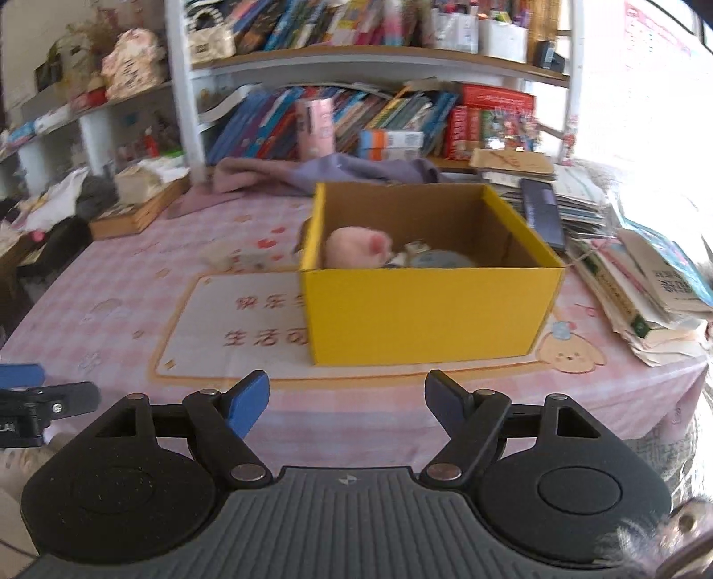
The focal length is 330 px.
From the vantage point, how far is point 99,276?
0.48m

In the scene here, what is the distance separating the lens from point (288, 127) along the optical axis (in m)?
0.73

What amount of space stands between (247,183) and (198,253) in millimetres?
233

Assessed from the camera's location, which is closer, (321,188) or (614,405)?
(614,405)

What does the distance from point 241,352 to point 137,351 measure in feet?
0.46

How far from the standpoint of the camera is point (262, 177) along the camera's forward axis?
67.1cm

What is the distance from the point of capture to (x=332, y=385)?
0.31 m

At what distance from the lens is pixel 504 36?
50.0 centimetres

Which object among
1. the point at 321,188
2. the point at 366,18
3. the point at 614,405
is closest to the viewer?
the point at 614,405

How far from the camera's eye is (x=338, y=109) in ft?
2.34

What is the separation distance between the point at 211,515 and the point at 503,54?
84.4cm

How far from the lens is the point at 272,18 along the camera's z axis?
560mm

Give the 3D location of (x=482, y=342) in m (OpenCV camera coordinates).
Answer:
(0.136, 0.045, 0.311)

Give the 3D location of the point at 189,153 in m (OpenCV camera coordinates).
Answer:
(-0.382, -0.350, 0.695)

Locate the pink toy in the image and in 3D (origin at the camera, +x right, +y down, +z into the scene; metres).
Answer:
(357,247), at (0.013, -0.056, 0.377)

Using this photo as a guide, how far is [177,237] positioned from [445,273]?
51.2 centimetres

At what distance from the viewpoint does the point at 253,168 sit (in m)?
0.67

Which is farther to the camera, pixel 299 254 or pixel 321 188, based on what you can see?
pixel 299 254

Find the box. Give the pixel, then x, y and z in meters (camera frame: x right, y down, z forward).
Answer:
(428, 312), at (0.071, 0.013, 0.282)
